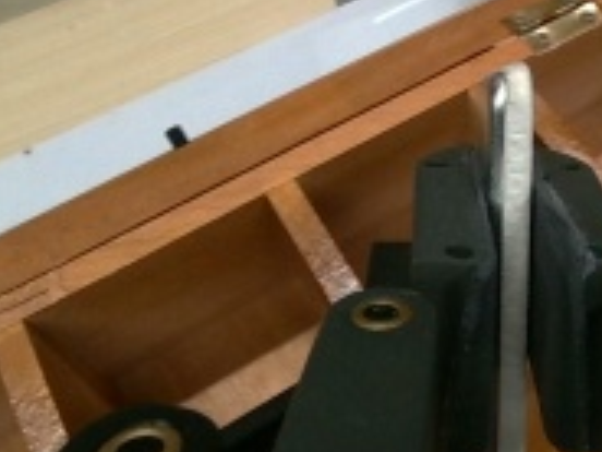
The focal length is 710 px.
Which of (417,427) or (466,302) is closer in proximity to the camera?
(417,427)

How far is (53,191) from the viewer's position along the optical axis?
233 mm

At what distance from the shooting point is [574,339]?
8.2cm

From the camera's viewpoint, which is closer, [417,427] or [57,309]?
[417,427]

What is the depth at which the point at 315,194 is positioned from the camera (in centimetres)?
17.7

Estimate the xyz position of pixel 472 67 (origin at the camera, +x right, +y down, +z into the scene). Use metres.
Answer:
(0.044, -0.041, 0.176)

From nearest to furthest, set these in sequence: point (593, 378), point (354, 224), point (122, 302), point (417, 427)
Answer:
point (417, 427) < point (593, 378) < point (122, 302) < point (354, 224)

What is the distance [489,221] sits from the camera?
0.310 ft

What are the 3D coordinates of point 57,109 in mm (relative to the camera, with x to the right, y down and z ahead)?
(-78, -39, 254)

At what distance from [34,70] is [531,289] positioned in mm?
215

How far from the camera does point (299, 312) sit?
0.204 meters

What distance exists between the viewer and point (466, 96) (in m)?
0.175

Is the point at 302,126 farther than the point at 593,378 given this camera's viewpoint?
Yes

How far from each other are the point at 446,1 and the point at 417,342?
0.657 feet

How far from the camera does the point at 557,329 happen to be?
0.283 ft

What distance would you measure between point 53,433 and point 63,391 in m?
0.014

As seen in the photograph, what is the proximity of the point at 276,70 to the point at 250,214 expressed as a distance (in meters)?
0.090

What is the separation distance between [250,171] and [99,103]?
0.334 feet

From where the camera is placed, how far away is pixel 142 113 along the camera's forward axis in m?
0.244

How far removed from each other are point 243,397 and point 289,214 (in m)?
0.058

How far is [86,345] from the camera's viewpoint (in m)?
0.181

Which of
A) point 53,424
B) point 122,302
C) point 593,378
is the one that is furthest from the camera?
point 122,302

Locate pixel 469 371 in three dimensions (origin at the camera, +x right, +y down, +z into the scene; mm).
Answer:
(21, 18, 86)
